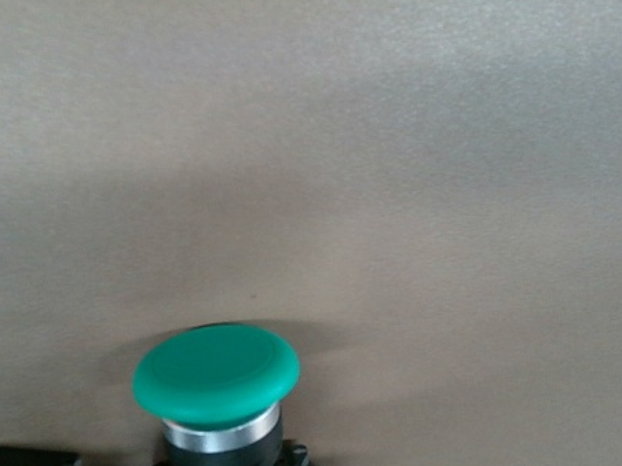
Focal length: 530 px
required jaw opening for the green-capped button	3.9cm
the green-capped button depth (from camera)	12.4cm
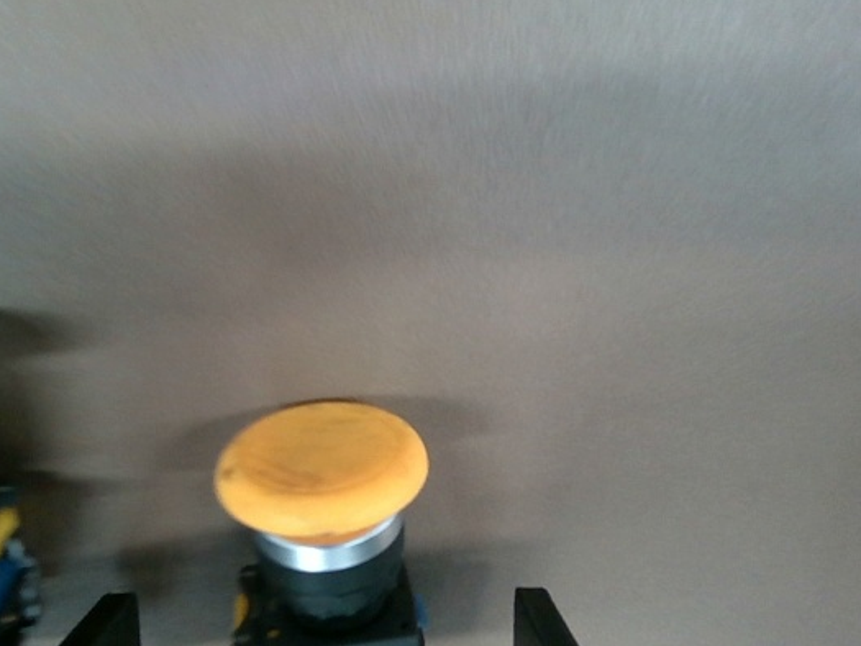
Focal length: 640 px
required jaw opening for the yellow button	3.8cm
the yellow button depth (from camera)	11.2cm
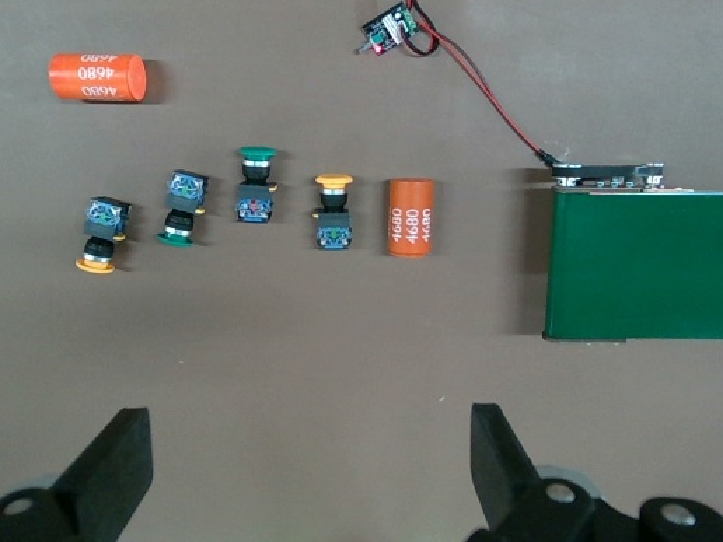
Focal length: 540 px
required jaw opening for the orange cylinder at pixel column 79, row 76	4.4cm
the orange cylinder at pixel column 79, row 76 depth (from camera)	52.9cm
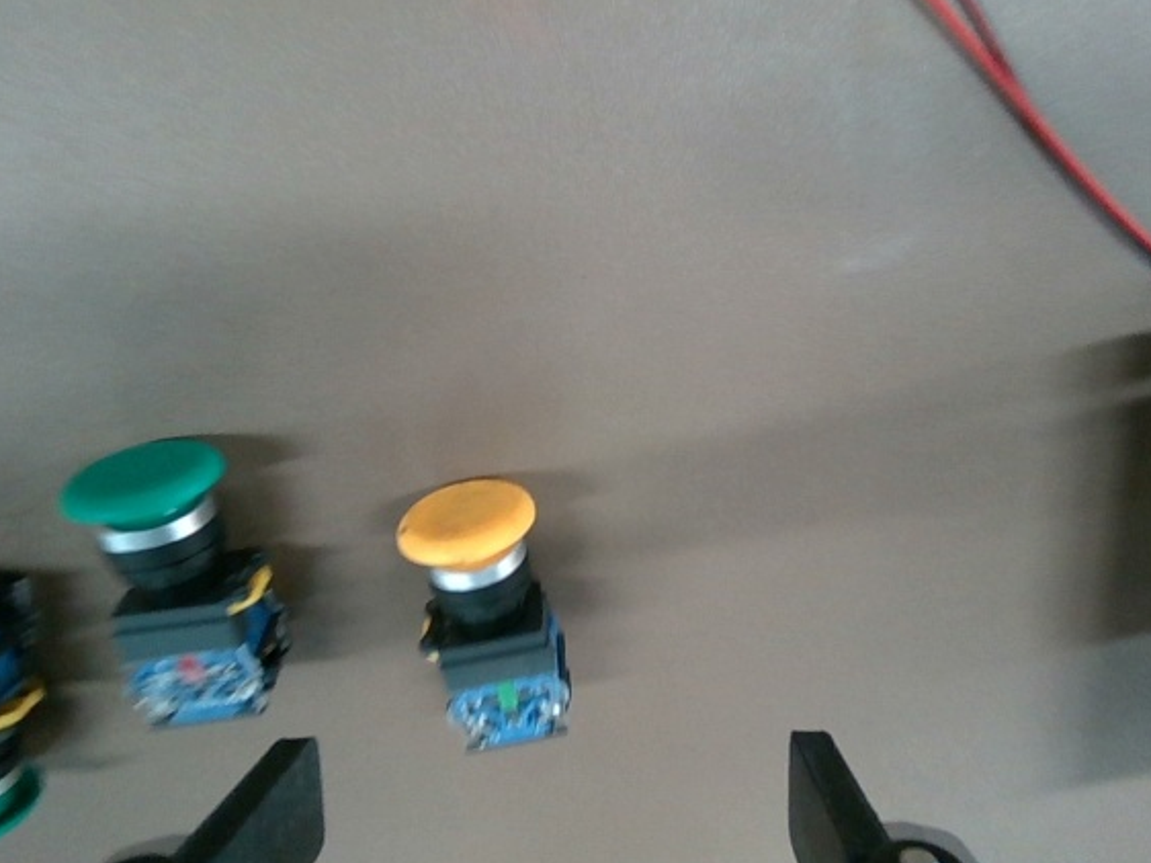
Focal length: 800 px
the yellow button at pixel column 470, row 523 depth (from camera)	21.7cm
